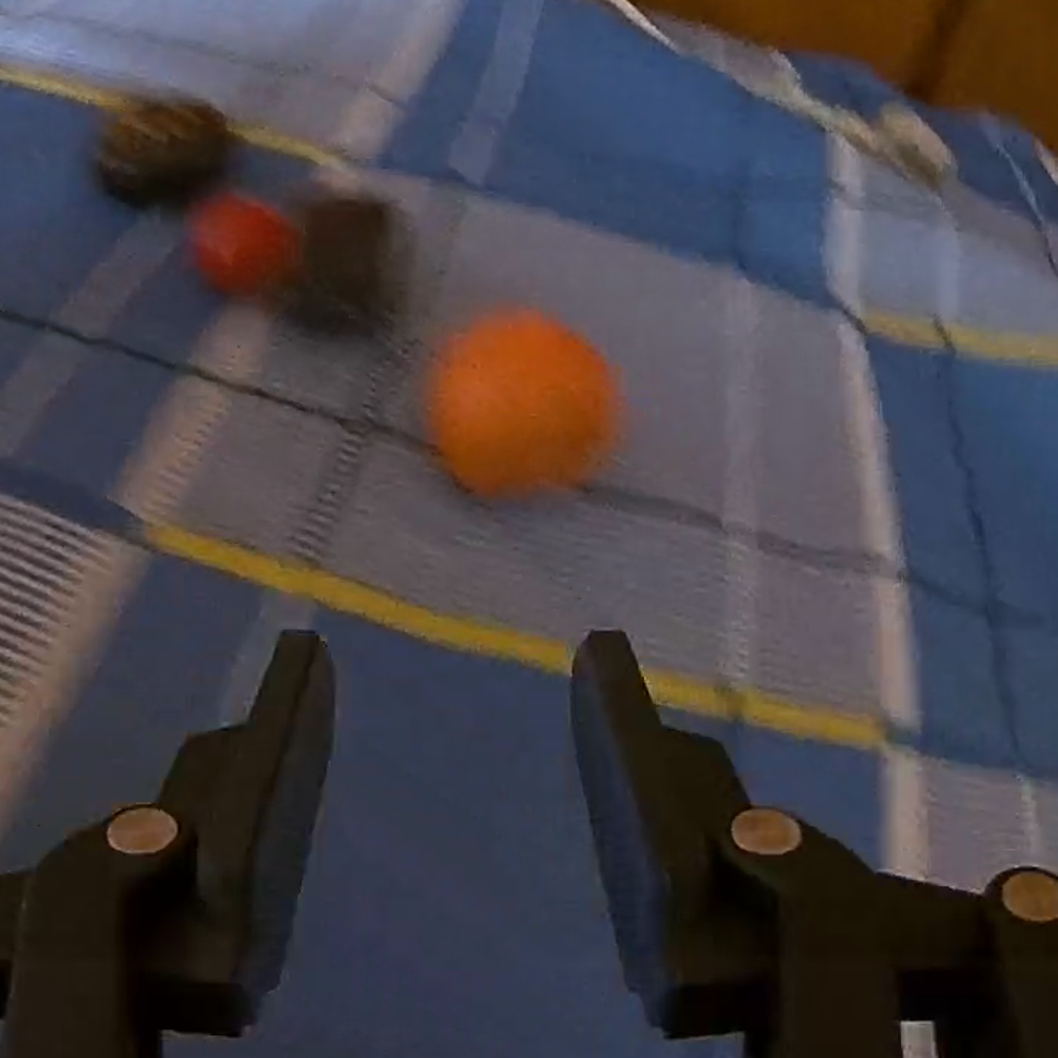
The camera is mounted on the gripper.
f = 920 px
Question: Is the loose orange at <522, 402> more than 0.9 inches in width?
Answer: Yes

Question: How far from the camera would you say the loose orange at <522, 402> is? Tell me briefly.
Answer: Close to 7 inches.

